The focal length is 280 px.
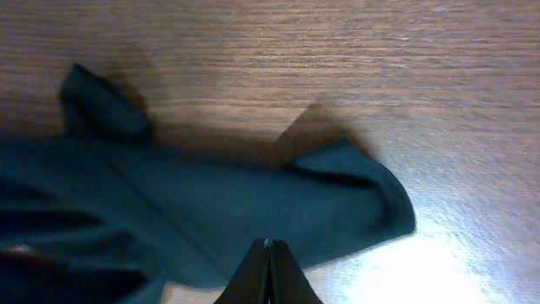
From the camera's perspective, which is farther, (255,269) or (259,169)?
(259,169)

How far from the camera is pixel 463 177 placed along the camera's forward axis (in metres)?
0.152

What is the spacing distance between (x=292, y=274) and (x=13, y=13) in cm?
20.5

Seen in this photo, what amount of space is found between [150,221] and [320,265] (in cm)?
10.5

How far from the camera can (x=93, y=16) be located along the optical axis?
0.500 ft

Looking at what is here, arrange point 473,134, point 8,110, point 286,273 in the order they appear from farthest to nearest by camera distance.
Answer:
1. point 8,110
2. point 473,134
3. point 286,273

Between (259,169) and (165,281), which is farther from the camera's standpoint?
(165,281)

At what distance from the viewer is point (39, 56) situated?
16.0 cm

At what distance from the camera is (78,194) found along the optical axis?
16.4cm

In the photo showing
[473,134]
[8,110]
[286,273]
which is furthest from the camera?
[8,110]

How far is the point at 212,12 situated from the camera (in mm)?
147

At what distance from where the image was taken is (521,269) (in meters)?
0.160

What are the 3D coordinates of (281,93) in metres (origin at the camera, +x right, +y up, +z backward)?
(0.006, 0.031, -0.152)

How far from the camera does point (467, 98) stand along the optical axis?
0.473 ft

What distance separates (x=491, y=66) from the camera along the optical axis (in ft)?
0.460

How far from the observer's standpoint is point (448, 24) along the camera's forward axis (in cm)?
13.8

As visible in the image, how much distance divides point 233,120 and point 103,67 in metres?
0.081

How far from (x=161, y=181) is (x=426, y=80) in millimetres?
154

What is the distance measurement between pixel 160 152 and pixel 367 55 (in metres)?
0.125

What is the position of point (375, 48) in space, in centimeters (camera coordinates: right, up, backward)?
(5.4, 5.3, -14.3)

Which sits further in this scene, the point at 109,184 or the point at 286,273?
the point at 109,184

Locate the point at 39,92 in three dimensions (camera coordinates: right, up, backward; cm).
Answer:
(-13.7, 3.5, -16.4)

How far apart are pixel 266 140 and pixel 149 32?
8.7 centimetres
